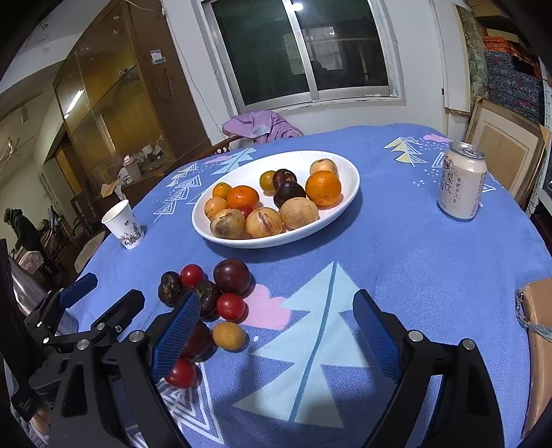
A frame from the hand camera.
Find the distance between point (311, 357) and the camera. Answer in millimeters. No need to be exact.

151

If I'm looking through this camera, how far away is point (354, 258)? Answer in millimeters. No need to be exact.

216

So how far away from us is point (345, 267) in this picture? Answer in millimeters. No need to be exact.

210

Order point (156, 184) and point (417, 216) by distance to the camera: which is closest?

point (417, 216)

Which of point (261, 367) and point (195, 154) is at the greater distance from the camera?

point (195, 154)

